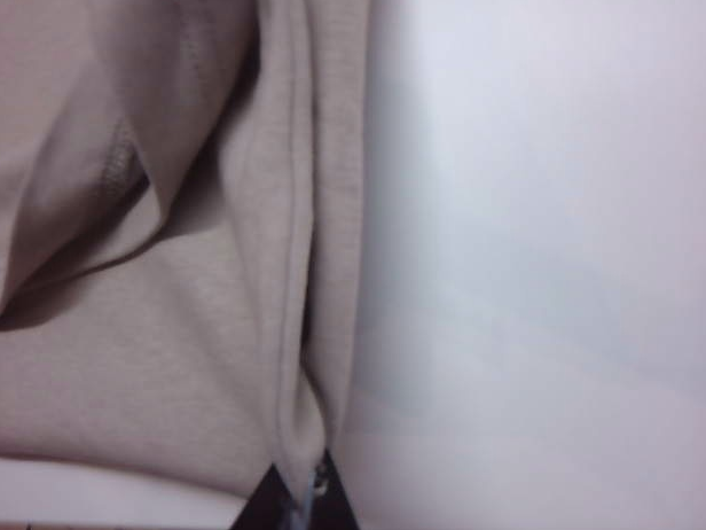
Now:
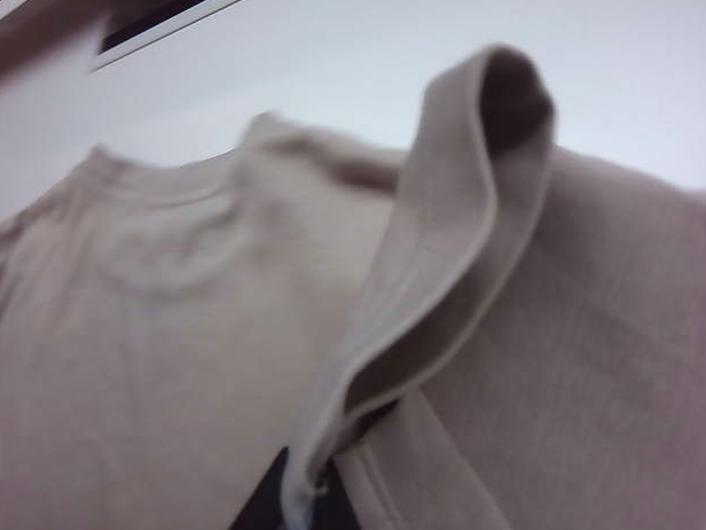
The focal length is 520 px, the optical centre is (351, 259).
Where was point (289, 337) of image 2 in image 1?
out of view
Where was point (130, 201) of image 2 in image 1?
out of view
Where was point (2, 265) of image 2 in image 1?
out of view
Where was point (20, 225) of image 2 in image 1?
out of view
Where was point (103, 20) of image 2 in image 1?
out of view
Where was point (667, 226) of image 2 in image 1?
out of view
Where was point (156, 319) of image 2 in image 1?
out of view
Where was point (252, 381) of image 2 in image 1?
out of view
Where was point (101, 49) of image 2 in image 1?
out of view
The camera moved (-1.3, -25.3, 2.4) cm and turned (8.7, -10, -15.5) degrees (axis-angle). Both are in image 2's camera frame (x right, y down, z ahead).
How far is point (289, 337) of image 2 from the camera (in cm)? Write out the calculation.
Same point in image 1: out of view, so can't triangulate
Depth by eye ≈ 23.4 cm
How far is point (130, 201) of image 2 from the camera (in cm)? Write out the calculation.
Same point in image 1: out of view, so can't triangulate
Depth by eye ≈ 34.3 cm
